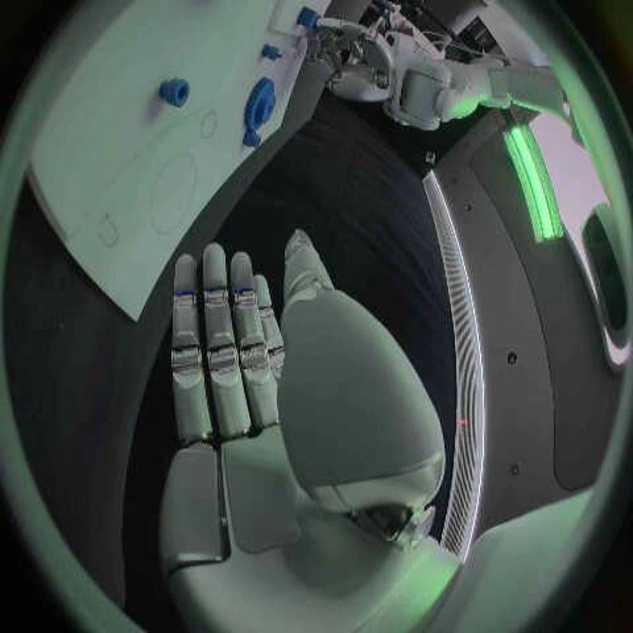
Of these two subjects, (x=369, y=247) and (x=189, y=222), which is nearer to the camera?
(x=189, y=222)

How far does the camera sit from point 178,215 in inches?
5.26

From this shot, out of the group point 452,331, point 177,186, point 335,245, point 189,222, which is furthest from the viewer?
point 452,331

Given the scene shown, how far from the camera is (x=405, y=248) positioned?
124.9cm

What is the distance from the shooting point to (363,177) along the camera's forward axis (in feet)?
4.11

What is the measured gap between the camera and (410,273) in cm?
119.8

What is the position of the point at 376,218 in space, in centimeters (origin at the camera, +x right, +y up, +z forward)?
(46.5, 56.1, 117.5)

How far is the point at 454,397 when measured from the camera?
114.5cm

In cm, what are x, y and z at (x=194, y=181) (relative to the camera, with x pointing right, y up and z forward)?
(-11.4, 10.4, 13.3)

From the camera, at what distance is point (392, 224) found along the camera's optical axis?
4.096ft

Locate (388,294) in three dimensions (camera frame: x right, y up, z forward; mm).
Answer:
(462, 99, 1025)

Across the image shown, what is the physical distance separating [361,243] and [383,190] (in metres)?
0.67

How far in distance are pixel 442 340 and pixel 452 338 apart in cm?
25.0

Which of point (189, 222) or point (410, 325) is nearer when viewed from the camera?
point (189, 222)

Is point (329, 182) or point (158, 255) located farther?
point (329, 182)

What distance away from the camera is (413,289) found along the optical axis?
45.91 inches

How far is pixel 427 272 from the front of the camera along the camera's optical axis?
133.7 cm

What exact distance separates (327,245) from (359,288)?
0.25 m

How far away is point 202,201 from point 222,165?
0.140 feet

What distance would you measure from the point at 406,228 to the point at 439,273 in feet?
1.69

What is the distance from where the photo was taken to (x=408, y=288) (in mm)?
1141

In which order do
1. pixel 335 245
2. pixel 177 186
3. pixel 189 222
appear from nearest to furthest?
pixel 177 186
pixel 189 222
pixel 335 245

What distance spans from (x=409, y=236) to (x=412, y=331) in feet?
2.30
